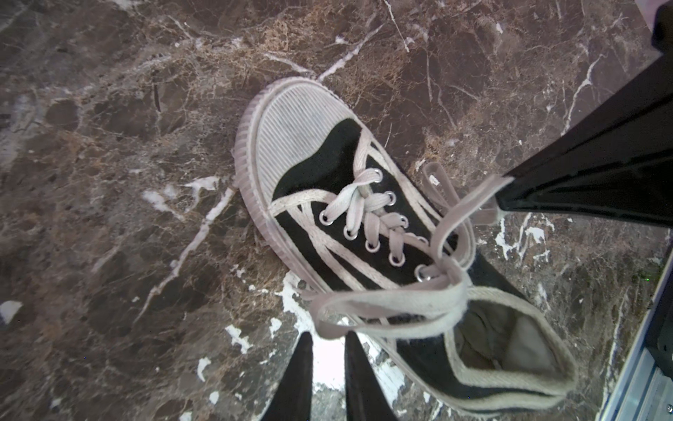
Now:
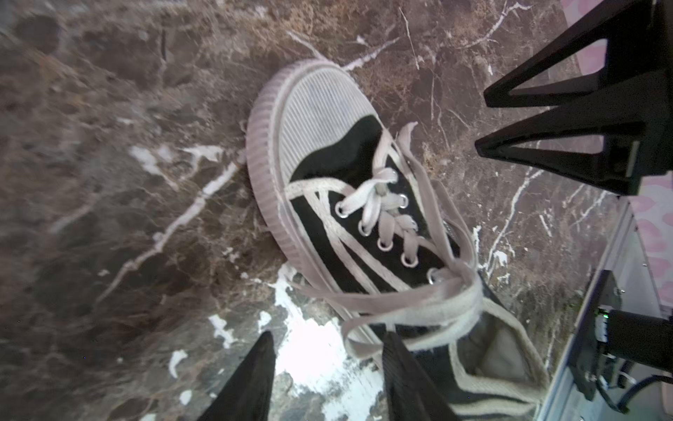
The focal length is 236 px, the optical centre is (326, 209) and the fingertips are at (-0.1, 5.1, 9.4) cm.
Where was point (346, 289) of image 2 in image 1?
[339, 292]
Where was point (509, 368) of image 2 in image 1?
[533, 359]
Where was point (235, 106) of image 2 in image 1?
[224, 137]
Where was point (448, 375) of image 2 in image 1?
[447, 372]
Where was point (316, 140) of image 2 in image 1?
[292, 156]
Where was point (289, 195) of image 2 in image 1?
[273, 212]
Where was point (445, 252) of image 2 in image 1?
[435, 247]
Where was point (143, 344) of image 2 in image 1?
[174, 355]
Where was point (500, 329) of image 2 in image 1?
[519, 318]
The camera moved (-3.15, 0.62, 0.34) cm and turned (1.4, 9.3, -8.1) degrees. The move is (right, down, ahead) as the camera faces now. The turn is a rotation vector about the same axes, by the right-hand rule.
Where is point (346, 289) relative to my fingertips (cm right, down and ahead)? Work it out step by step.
Same point in image 1: (339, 292)
Lens distortion: small
Corrected for the turn = (339, 292) rotated by (-1.4, -9.3, 8.1) degrees = (288, 298)
Disparity in x = 288 − 346 = -58 px
Pixels from centre = 288 − 326 = -38 px
Depth = (focal length × move right − pixels from centre × move ahead) / disparity = (236 × (-3.15) − (-38) × 0.34) / (-58) = (-743.4 − (-12.92)) / (-58) = -730.48 / (-58) = 12.6 cm
Right of the camera ≈ 1.1 cm
Down from the camera ≈ 4.0 cm
From the fingertips = (right, down, depth) − fingertips = (1.1, 4.0, 12.6) − (-0.1, 5.1, 9.4) = (1.2, -1.1, 3.2) cm
If I closed now, would that point be between the fingertips? no
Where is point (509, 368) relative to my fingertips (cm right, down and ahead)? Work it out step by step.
Same point in image 1: (533, 359)
Lens distortion: small
Corrected for the turn = (533, 359) rotated by (-1.4, -9.3, 8.1) degrees = (456, 373)
Disparity in x = 456 − 509 = -53 px
Pixels from centre = 456 − 326 = 130 px
Depth = (focal length × move right − pixels from centre × move ahead) / disparity = (236 × (-3.15) − 130 × 0.34) / (-53) = (-743.4 − 44.2) / (-53) = -787.6 / (-53) = 14.9 cm
Right of the camera ≈ 11.6 cm
Down from the camera ≈ 9.5 cm
From the fingertips = (right, down, depth) − fingertips = (11.6, 9.5, 14.9) − (-0.1, 5.1, 9.4) = (11.7, 4.4, 5.5) cm
If I closed now, would that point be between the fingertips? no
